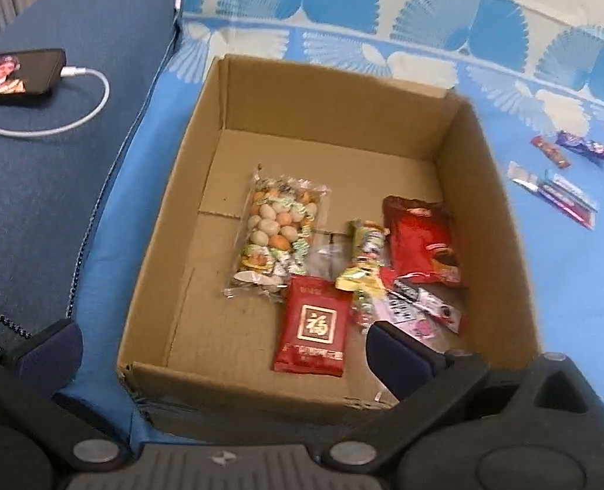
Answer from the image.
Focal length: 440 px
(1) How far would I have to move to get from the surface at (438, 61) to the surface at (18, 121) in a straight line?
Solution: 66 centimeters
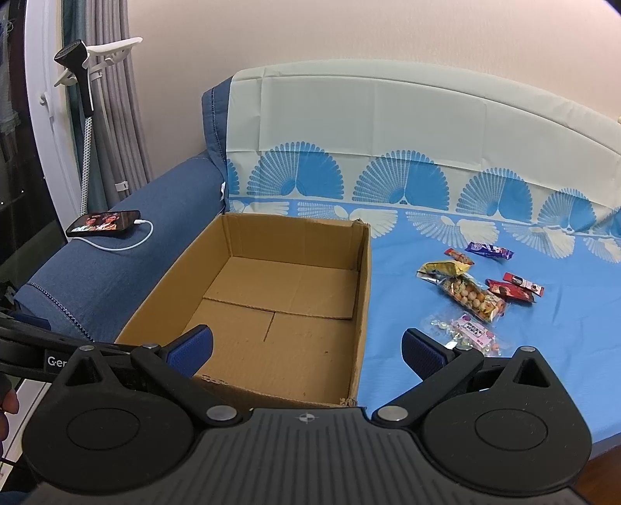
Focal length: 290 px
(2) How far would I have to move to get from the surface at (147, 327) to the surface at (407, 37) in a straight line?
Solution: 98 centimeters
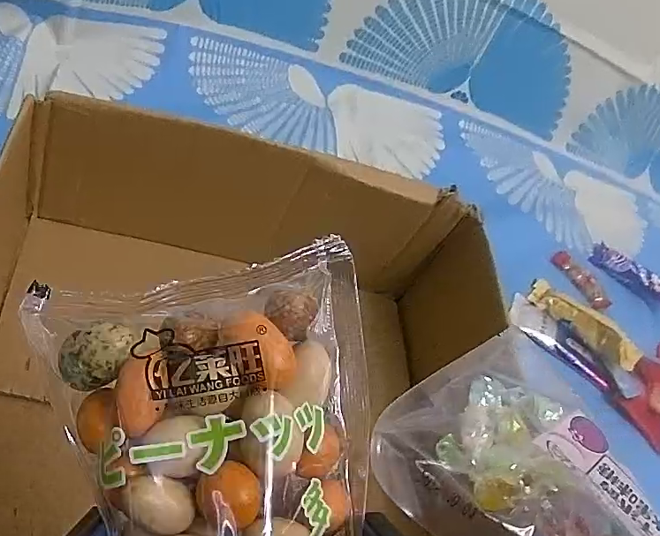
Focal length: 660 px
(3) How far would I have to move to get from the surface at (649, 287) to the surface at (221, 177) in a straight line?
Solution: 48 centimeters
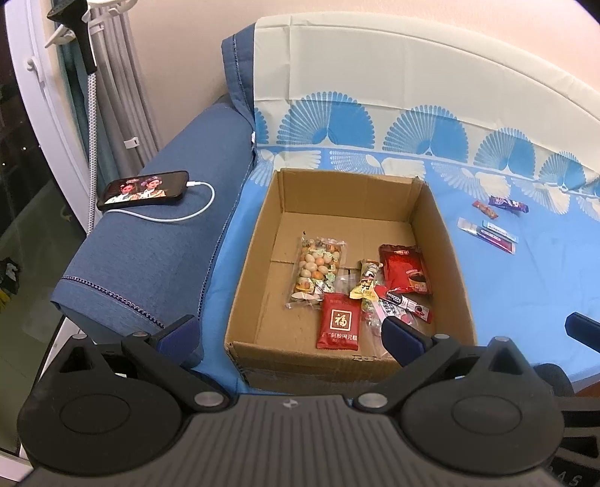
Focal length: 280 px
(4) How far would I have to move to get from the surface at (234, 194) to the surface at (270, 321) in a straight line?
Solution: 30 centimeters
